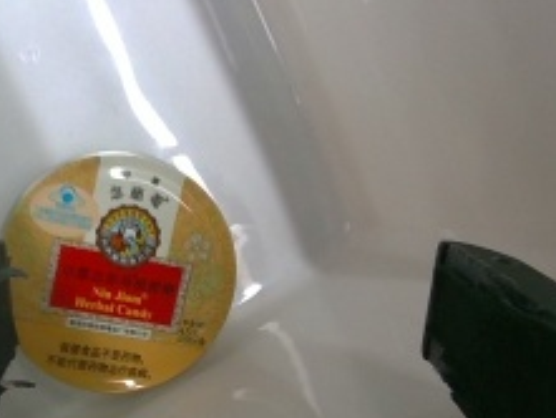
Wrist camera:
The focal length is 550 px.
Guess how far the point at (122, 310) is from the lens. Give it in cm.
15.6 centimeters.
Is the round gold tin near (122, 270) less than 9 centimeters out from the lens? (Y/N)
N.
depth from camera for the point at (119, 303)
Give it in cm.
15.6 centimeters.
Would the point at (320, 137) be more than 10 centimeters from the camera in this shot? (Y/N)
Y.
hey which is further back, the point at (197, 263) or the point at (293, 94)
The point at (293, 94).
